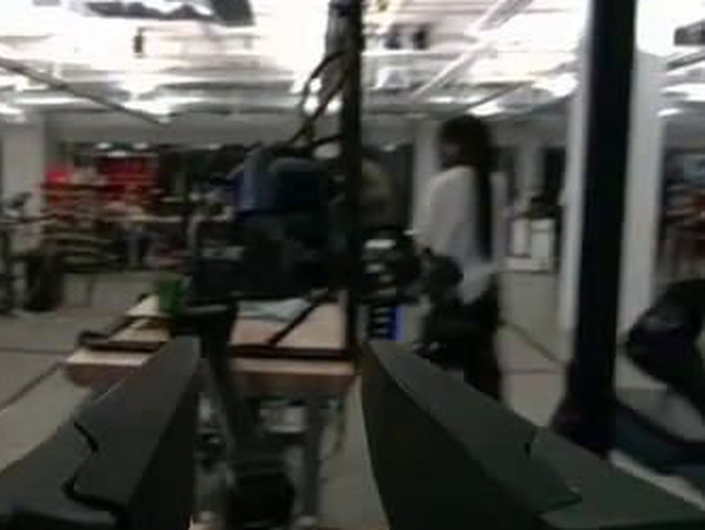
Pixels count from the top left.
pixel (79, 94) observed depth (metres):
5.82
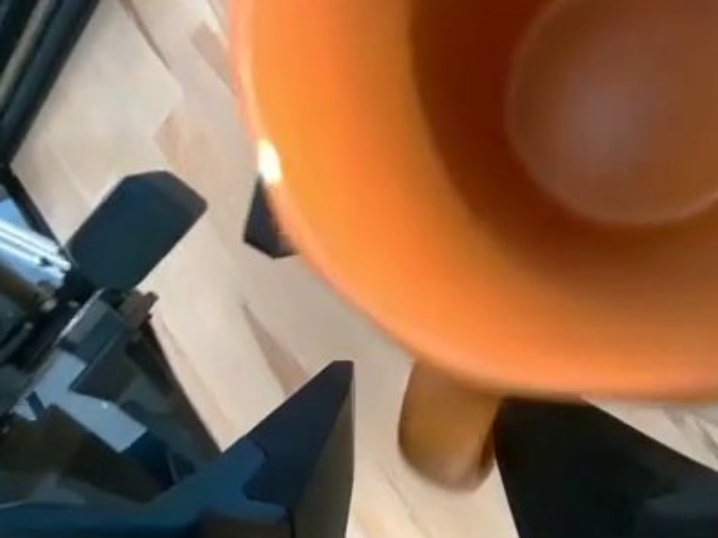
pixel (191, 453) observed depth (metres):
0.24
